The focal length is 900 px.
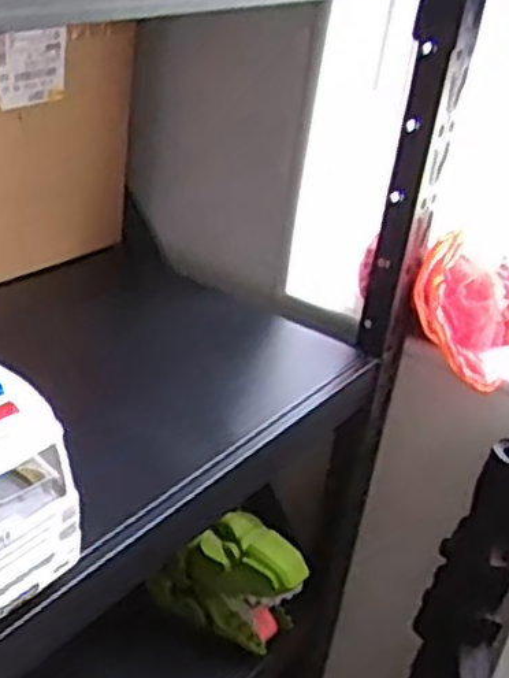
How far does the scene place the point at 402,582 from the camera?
947mm

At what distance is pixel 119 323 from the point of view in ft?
2.95

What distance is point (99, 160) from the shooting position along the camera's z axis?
0.86m

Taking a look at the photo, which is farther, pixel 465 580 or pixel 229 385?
pixel 229 385

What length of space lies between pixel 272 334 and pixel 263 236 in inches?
3.72

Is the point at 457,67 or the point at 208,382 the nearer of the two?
the point at 457,67

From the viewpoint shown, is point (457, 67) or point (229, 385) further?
point (229, 385)

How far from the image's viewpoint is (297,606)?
948 millimetres

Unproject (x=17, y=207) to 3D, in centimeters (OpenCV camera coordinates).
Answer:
(-21.4, -11.8, 80.0)

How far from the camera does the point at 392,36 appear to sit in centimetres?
85.0

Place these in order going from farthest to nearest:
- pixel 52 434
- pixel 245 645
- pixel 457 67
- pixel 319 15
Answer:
pixel 245 645 > pixel 319 15 > pixel 457 67 > pixel 52 434

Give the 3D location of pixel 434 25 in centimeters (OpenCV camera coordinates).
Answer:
(13.1, -22.9, 67.8)

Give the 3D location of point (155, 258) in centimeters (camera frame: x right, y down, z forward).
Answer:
(-10.4, -8.4, 93.5)

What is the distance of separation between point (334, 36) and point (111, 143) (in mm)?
244

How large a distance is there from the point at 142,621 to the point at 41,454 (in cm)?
45.3

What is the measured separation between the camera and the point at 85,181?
85.5 centimetres

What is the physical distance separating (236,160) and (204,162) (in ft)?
0.12

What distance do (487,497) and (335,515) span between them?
18.4 centimetres

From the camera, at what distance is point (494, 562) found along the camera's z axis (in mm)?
699

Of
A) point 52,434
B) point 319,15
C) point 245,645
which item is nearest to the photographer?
point 52,434

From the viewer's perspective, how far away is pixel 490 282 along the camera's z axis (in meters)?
0.78

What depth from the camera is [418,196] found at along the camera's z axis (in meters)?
0.74

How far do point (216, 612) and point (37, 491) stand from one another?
0.43 metres
